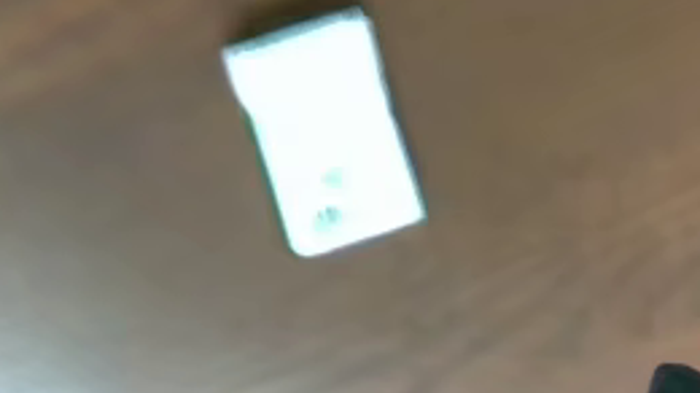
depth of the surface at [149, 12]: 13.7 inches
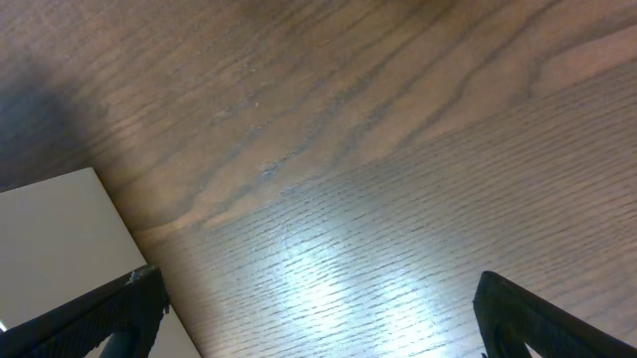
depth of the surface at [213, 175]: 8.5 inches
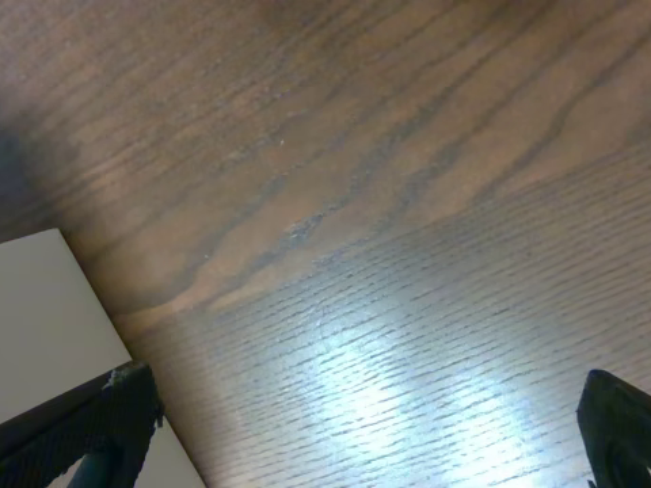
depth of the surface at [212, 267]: 8.9 inches
